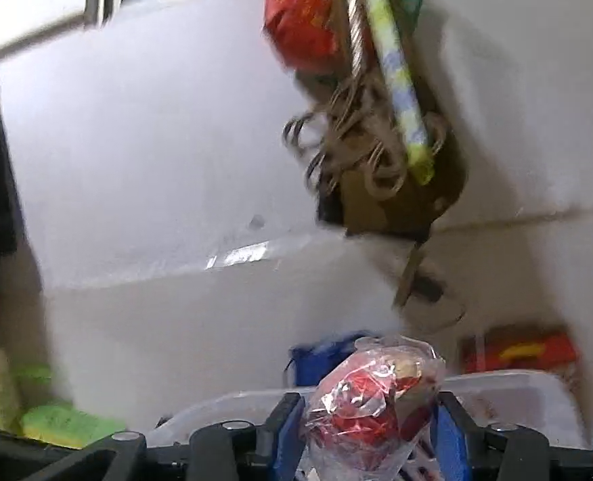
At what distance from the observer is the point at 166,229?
1.182 meters

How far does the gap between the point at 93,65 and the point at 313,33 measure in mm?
651

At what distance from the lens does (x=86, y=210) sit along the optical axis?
1.220 m

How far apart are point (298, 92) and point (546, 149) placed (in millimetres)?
587

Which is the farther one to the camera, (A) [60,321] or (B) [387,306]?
(A) [60,321]

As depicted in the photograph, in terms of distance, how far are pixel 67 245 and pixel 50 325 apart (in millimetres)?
221

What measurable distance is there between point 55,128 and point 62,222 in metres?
0.257

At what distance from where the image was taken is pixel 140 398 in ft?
3.911

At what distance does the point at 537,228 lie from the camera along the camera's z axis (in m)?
1.042

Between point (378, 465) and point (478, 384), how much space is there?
0.247m

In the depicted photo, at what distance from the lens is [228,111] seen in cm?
116.1

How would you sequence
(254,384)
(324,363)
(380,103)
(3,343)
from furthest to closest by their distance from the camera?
(3,343), (254,384), (324,363), (380,103)

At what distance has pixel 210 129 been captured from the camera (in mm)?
1167

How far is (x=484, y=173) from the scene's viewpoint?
41.98 inches

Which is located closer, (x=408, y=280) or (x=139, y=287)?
(x=408, y=280)

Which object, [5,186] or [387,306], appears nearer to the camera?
[387,306]

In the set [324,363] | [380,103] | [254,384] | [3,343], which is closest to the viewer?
[380,103]

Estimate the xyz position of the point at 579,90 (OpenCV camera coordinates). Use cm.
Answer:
(65.4, -37.3, 102.6)

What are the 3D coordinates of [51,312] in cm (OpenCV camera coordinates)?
(-66.8, 17.6, 123.9)

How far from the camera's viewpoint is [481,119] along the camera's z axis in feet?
3.503

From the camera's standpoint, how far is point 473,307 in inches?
41.91

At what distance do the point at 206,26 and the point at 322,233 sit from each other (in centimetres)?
60.2

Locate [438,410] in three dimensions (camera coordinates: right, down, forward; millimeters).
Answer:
(35, 42, 117)
